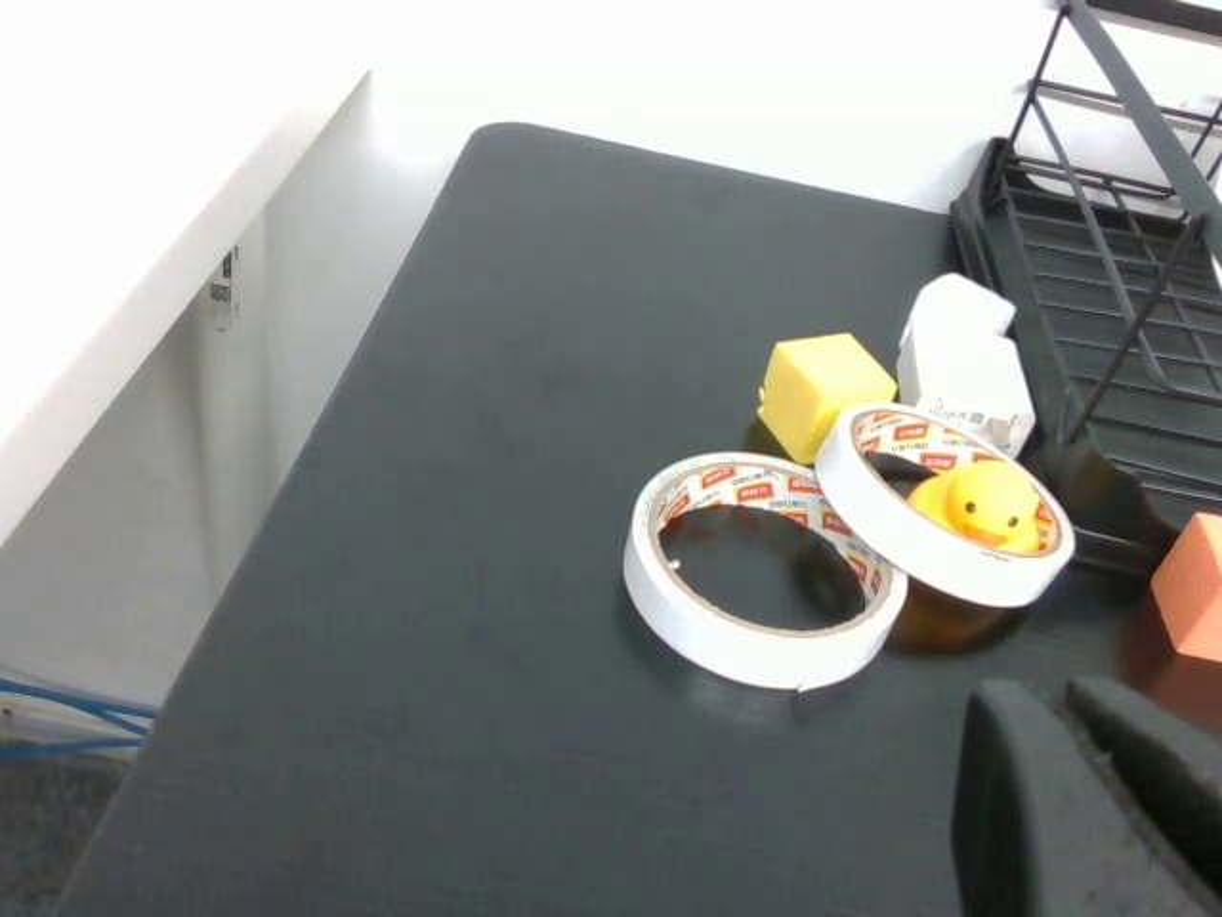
Side to side, the width of the yellow duck seen at (986, 501) is about 3.9cm.
